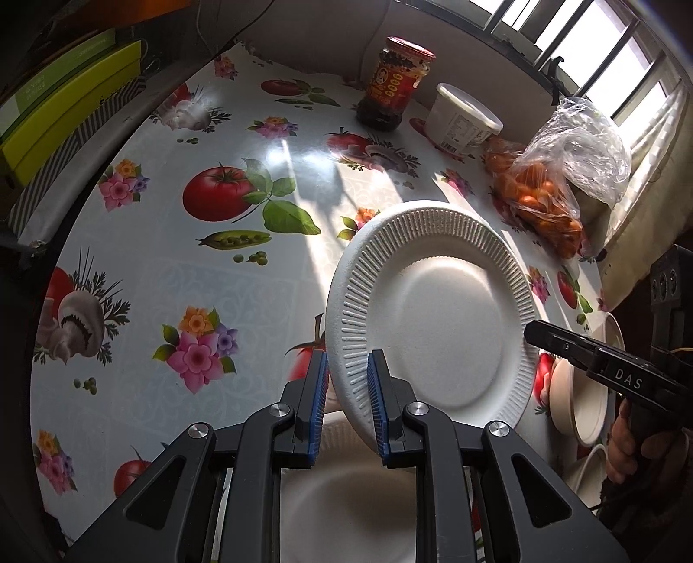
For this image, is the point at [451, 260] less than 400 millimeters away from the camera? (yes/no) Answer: yes
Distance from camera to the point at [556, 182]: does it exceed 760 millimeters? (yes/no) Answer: no
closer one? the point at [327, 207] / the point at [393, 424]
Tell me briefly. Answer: The point at [393, 424], I think.
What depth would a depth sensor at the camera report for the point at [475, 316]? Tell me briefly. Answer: 165 millimeters or so.
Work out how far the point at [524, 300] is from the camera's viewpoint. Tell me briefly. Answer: 172 millimeters or so.
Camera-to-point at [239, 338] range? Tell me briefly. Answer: Roughly 166 millimeters.
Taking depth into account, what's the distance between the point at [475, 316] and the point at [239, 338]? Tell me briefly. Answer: About 159 millimeters.
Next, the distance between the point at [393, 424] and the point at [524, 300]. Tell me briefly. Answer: About 162 millimeters, straight-line.
